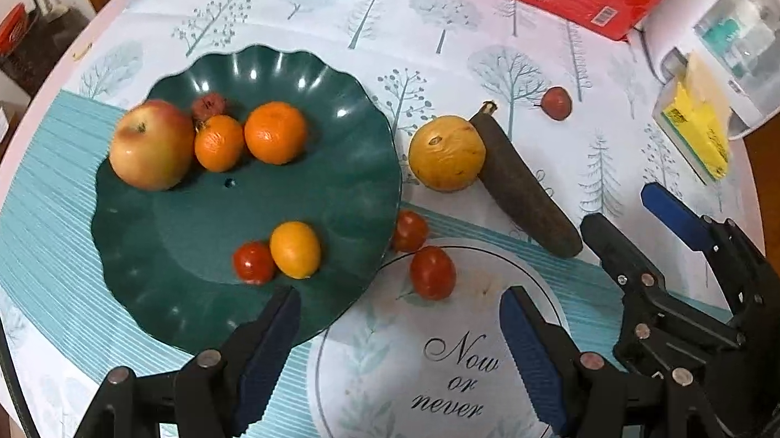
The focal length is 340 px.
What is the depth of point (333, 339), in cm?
21.2
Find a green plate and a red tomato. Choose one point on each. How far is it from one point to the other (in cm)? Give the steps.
Green plate: at (166, 247), depth: about 20.6 cm
Red tomato: at (433, 274), depth: about 21.3 cm
Offset in the image plane: about 19.2 cm
Depth offset = 21.3 - 20.6 = 0.7 cm
Total distance = sqrt(offset in the image plane^2 + depth offset^2) = sqrt(19.2^2 + 0.7^2) = 19.2 cm
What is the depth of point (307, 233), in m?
0.20
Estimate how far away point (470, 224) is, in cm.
25.6
